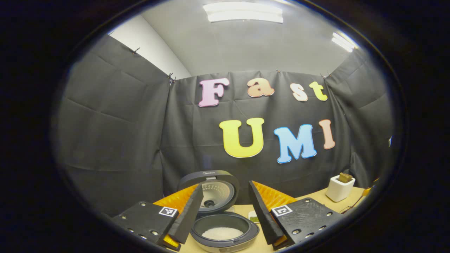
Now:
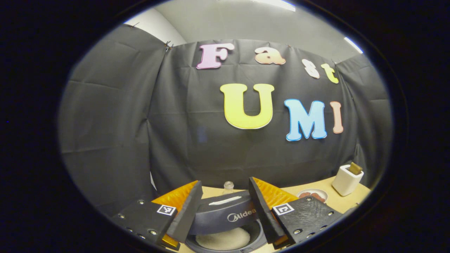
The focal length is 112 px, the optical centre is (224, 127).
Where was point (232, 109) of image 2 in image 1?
[229, 143]
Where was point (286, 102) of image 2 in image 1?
[275, 131]
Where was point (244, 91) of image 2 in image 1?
[239, 126]
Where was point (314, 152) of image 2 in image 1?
[306, 168]
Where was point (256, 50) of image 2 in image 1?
[248, 83]
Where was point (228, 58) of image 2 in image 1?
[224, 95]
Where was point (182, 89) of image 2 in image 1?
[188, 125]
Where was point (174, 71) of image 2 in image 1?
[180, 107]
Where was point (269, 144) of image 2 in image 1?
[263, 167]
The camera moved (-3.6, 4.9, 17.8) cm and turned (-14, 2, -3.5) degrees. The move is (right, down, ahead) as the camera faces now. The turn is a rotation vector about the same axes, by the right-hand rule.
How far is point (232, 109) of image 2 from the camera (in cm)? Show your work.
Match in image 1: (229, 143)
Lens distortion: small
Without the rotation = (229, 143) rotated by (14, -2, 3.5) degrees = (225, 116)
Disparity in x = 225 - 232 = -7 px, too small to triangulate
Estimated depth ≈ 71.6 cm
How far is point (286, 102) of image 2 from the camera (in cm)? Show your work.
Match in image 1: (275, 131)
Lens distortion: too large to triangulate
Estimated depth ≈ 68.4 cm
